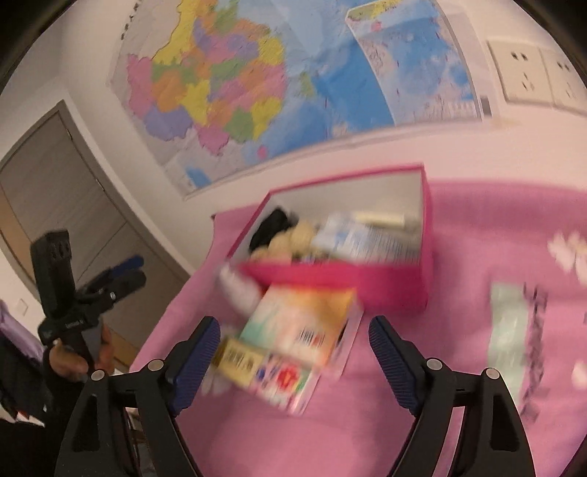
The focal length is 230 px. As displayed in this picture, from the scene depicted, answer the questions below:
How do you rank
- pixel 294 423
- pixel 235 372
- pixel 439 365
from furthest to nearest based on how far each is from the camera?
pixel 235 372 → pixel 294 423 → pixel 439 365

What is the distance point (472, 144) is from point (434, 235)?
0.150m

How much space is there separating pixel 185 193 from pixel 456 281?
0.830 metres

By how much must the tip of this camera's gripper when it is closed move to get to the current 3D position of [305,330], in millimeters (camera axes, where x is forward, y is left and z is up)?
(95, -9, -38)

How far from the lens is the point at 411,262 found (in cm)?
17.2

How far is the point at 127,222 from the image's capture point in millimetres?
1139

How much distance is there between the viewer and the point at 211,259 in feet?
1.966

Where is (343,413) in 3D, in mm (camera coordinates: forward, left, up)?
(187, -49, -160)

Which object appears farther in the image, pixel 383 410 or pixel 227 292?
pixel 227 292

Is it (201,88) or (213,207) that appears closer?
(201,88)

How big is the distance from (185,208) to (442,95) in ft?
2.984

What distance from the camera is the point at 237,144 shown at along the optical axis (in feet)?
1.438

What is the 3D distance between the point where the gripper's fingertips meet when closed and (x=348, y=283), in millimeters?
113

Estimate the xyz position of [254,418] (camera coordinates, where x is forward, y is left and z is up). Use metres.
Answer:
(0.224, 0.051, -0.199)

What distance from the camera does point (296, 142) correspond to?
37.1 cm

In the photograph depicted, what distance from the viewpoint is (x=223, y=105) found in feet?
1.208

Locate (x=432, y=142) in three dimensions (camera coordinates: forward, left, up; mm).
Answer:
(248, -194, 163)

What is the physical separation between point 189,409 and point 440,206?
0.495m

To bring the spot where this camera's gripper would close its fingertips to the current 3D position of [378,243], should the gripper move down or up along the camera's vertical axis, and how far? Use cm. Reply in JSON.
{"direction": "up", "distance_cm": 5.3}

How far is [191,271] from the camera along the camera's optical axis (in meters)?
1.504

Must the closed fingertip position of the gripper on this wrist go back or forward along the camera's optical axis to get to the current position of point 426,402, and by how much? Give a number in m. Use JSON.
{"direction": "back", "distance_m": 0.078}

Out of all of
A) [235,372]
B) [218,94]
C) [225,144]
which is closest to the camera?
[235,372]

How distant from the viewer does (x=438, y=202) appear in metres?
0.282

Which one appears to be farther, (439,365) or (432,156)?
(432,156)

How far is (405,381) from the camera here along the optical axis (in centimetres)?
6.7

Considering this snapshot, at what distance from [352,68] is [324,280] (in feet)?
0.948

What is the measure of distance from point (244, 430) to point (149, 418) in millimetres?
241
